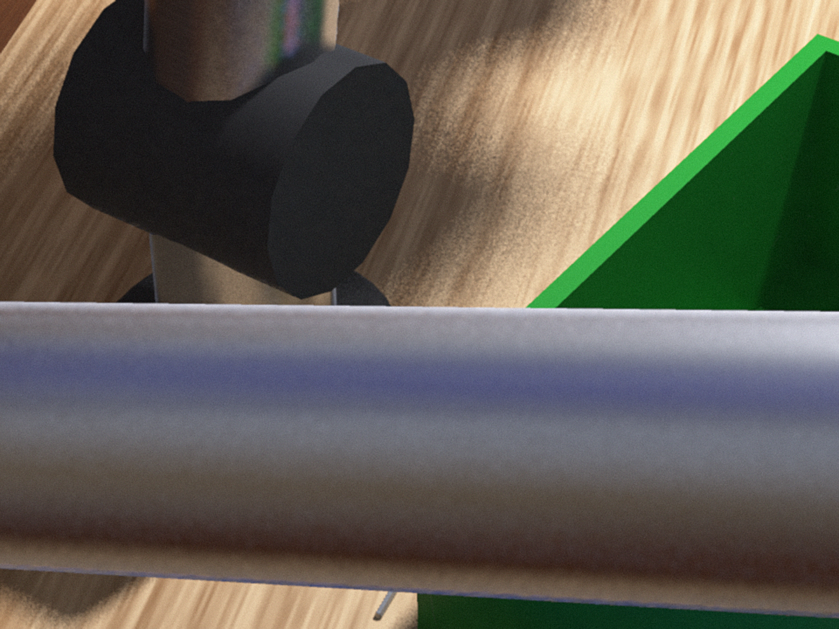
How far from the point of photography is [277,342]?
508 millimetres

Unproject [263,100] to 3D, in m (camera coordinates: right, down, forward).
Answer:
(-0.059, -0.081, 0.972)

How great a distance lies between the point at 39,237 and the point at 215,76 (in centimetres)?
25.7

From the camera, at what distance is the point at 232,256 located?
3.263 ft

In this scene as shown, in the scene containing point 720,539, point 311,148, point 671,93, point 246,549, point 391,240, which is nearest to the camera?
point 720,539

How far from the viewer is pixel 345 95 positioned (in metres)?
0.981

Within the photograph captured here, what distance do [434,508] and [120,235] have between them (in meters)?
0.736

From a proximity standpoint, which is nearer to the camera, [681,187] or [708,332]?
[708,332]

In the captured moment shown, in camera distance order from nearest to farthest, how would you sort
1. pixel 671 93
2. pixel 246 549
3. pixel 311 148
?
pixel 246 549
pixel 311 148
pixel 671 93

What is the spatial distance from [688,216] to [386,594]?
19.7cm

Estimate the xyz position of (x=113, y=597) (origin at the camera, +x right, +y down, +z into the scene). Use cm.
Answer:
(-12.3, 11.3, 102.4)

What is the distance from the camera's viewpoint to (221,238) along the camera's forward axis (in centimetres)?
98.9

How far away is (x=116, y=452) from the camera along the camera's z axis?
511 millimetres

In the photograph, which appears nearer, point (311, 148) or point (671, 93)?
point (311, 148)

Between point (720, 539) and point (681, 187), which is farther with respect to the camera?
point (681, 187)

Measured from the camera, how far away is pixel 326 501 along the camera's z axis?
494 mm

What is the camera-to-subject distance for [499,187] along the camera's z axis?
4.034 ft

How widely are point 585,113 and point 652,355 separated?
808 mm

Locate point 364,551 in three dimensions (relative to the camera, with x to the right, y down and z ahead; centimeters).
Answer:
(-1.1, 4.6, 49.7)

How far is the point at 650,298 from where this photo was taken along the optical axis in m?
1.046

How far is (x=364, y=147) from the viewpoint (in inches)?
39.72

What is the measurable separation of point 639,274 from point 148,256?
0.887 ft

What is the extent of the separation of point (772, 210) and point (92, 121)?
30.9cm
